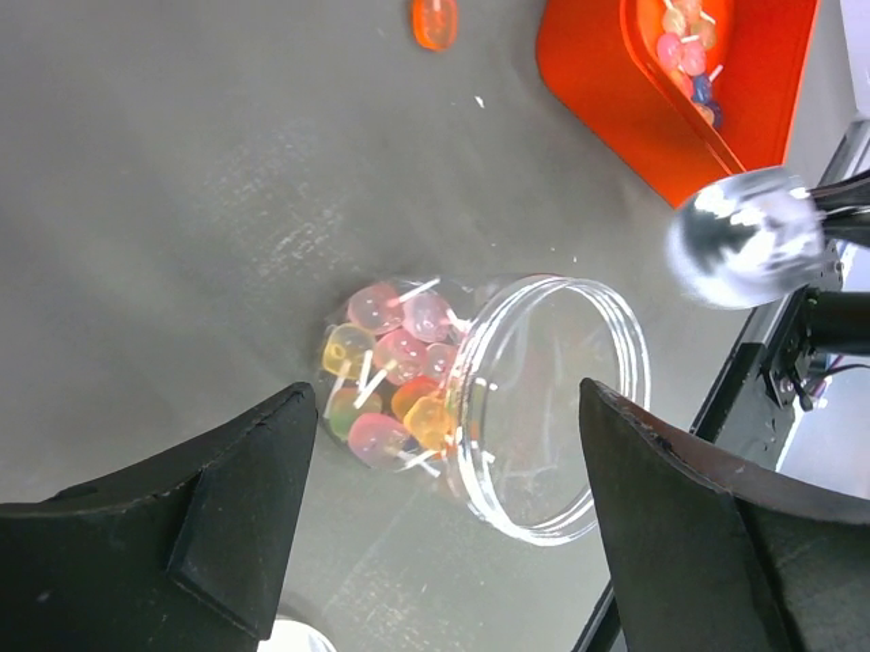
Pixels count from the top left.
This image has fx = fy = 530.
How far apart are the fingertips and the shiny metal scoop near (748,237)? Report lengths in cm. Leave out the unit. 18.9
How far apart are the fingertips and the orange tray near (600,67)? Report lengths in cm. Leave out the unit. 20.2
